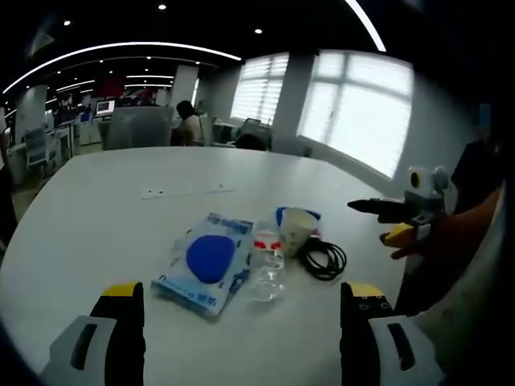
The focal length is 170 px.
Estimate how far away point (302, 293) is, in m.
0.253
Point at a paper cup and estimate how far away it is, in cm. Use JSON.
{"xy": [299, 224], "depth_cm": 31.9}
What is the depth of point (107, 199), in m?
0.342
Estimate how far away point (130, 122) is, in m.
0.782
